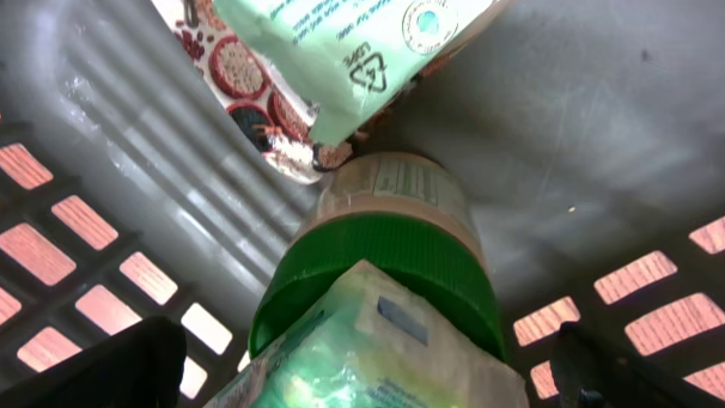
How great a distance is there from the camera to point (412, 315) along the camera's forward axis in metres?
0.08

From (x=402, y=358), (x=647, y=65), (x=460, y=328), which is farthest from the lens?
(x=647, y=65)

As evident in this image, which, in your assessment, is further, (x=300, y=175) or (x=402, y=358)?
(x=300, y=175)

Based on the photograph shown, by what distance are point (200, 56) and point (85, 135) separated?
0.09 metres

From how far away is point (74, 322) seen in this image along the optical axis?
144 millimetres

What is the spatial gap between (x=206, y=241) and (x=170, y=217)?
20mm

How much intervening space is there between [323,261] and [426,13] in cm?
6.1

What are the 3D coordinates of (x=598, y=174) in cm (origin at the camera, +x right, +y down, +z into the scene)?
(9.4, -1.2, 15.4)

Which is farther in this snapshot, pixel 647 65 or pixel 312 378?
pixel 647 65

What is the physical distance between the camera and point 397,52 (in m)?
0.09

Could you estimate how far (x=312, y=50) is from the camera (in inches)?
3.72

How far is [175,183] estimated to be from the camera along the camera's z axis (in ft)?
0.60

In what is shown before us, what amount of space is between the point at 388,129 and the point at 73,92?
13.8cm

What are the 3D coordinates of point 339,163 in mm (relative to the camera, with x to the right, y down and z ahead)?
(-9, -16, 156)

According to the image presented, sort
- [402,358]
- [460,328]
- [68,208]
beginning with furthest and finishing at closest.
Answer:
[68,208], [460,328], [402,358]

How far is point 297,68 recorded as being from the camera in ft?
0.34

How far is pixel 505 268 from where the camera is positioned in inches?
6.97

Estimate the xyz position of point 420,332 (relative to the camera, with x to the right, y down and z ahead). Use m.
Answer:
(0.011, 0.024, 0.073)

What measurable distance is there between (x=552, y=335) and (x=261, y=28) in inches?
5.82

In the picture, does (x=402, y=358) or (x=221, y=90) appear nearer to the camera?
(x=402, y=358)

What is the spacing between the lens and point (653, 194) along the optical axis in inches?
5.99

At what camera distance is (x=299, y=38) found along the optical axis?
9.4 centimetres

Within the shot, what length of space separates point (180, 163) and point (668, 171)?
0.20m
